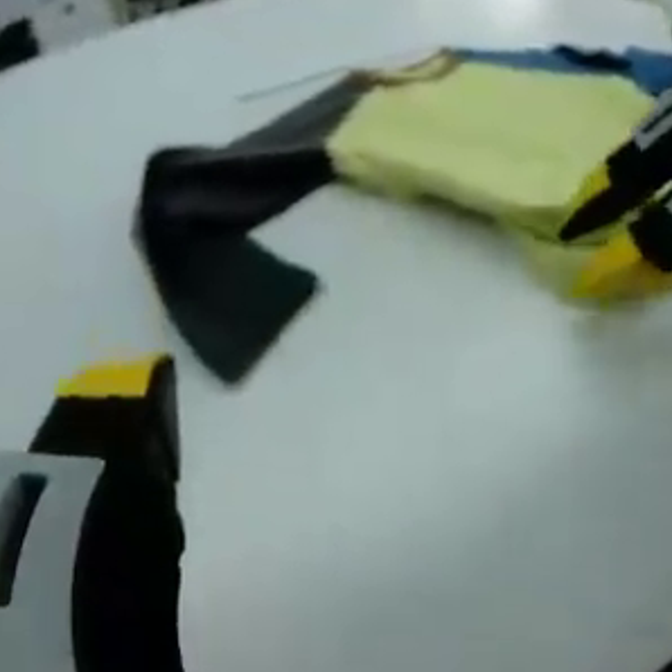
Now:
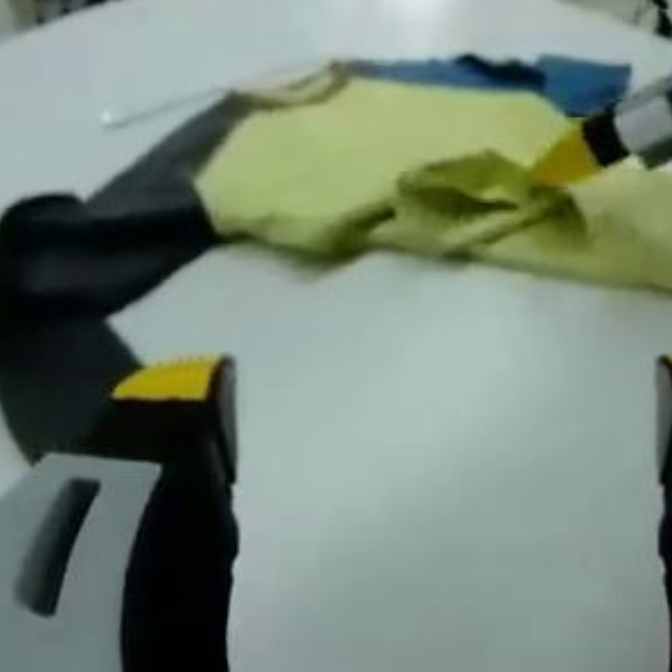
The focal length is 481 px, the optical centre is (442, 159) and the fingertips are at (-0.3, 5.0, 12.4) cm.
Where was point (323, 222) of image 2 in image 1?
[439, 180]
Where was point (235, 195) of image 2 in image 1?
[361, 154]
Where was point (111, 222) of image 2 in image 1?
[256, 168]
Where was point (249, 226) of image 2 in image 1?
[373, 181]
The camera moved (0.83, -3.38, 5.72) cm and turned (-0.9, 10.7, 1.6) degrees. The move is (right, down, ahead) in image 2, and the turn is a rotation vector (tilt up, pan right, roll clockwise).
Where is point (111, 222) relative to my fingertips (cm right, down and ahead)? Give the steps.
In image 1: (256, 168)
Lens distortion: too large to triangulate
Depth ≈ 24.3 cm
Right of the camera ≈ -20.4 cm
Down from the camera ≈ 3.8 cm
Offset = (right, down, depth) - fingertips = (-20.4, 3.8, 24.3) - (-0.3, 5.0, 12.4) = (-20.1, -1.2, 11.9) cm
Would the fingertips close on that exact spot? no
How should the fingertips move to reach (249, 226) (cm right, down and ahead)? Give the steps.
In image 1: (373, 181)
Lens distortion: too large to triangulate
Depth ≈ 26.4 cm
Right of the camera ≈ -11.3 cm
Down from the camera ≈ 3.9 cm
Offset = (right, down, depth) - fingertips = (-11.3, 3.9, 26.4) - (-0.3, 5.0, 12.4) = (-11.0, -1.1, 14.0) cm
Would the fingertips close on that exact spot? no
